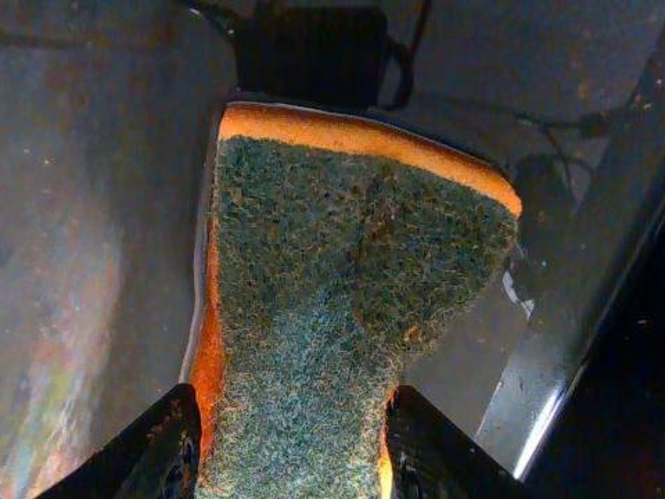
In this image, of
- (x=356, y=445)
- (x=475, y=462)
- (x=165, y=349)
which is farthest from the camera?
(x=165, y=349)

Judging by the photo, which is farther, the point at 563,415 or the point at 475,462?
the point at 563,415

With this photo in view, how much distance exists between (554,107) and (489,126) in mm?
14

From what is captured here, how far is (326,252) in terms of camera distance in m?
0.081

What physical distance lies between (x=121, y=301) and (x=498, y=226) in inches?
3.46

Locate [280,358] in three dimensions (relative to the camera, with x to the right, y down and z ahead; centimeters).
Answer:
(-1.0, 2.1, 8.5)

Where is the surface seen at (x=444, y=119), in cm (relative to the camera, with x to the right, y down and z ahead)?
(2.3, -2.7, 9.7)

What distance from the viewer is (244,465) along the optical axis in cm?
8.8

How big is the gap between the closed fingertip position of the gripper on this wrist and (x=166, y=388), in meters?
0.045

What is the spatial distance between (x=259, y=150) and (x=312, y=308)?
30mm

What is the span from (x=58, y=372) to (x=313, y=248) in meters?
0.086

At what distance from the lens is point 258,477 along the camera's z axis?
8.8cm

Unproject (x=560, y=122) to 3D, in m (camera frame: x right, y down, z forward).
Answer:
(0.048, -0.027, 0.099)

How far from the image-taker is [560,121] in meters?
0.098

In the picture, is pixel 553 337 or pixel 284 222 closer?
pixel 284 222

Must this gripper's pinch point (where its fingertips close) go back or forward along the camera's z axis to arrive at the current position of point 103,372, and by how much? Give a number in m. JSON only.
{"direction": "forward", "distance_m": 0.022}

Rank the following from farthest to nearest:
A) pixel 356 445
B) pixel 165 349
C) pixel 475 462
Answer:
1. pixel 165 349
2. pixel 356 445
3. pixel 475 462

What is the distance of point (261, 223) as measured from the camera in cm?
7.9

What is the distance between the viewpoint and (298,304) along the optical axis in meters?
0.083

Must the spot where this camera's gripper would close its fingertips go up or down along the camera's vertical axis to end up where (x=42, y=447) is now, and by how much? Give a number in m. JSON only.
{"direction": "down", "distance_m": 0.025}

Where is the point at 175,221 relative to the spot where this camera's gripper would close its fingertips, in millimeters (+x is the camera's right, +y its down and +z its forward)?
(-27, -40, 7)

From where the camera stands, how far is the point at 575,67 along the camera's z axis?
0.095 metres

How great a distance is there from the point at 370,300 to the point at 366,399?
21 mm

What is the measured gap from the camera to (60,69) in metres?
0.087

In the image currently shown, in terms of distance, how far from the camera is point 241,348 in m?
0.084

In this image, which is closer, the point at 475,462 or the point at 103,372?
the point at 475,462
